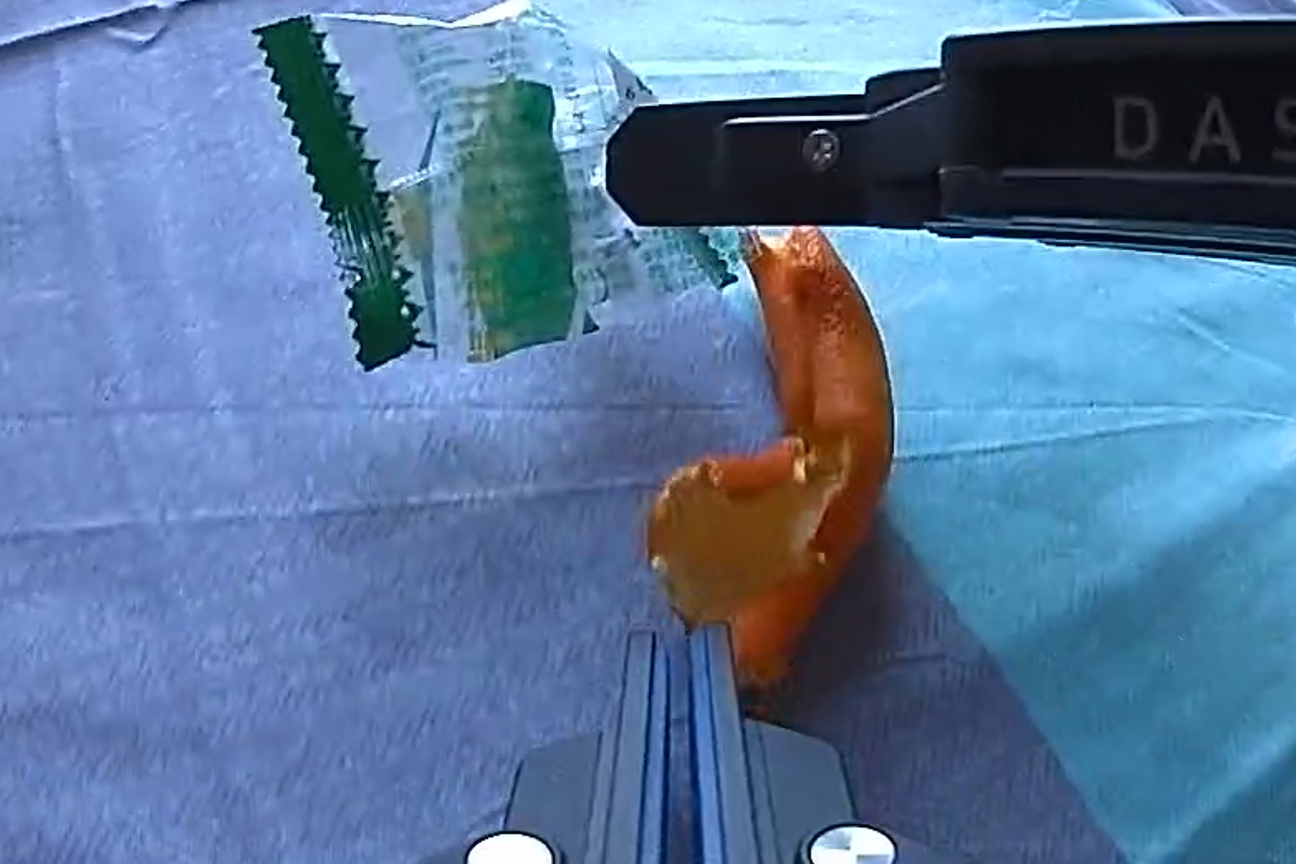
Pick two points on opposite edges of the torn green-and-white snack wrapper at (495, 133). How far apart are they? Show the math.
Real span ≈ 5.1 cm
Opposite edges: (460, 20), (560, 339)
Span in pixels = √((560 − 460)² + (339 − 20)²) = 334 px
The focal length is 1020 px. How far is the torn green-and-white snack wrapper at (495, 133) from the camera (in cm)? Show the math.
Depth = focal length × real span / span in pixels = 1020 × 5.1 / 334 = 15.6 cm
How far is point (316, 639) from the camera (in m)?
0.13
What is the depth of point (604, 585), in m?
0.14
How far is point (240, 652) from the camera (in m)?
0.12
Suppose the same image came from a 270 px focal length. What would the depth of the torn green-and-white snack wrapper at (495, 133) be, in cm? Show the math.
Depth = focal length × real span / span in pixels = 270 × 5.1 / 334 = 4.1 cm
